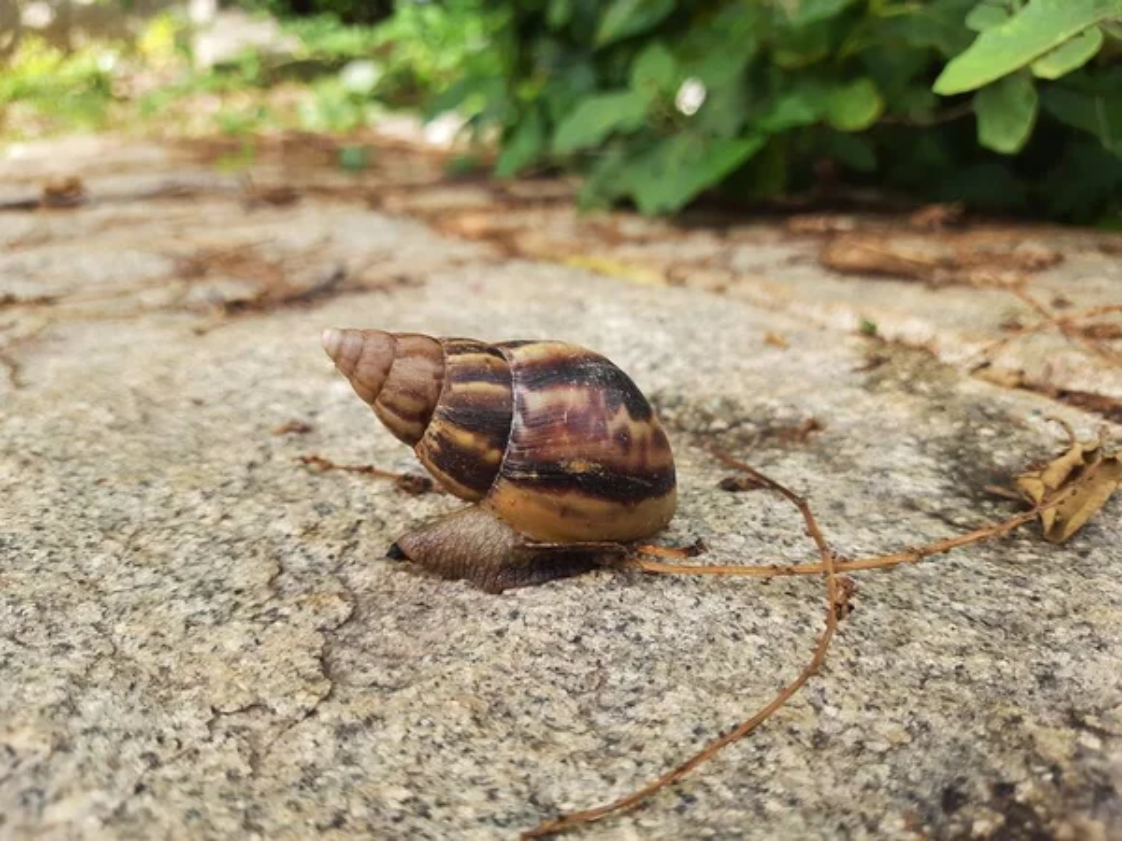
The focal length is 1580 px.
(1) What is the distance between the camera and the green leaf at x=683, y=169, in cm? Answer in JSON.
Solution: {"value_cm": 61.9}
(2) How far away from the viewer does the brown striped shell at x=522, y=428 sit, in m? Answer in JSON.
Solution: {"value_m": 0.350}
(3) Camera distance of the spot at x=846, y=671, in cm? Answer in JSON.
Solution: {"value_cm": 32.2}
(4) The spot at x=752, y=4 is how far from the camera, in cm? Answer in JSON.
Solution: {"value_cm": 57.6}
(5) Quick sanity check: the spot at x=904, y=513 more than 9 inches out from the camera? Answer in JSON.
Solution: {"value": true}
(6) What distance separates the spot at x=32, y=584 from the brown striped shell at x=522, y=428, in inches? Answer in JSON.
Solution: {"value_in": 4.4}
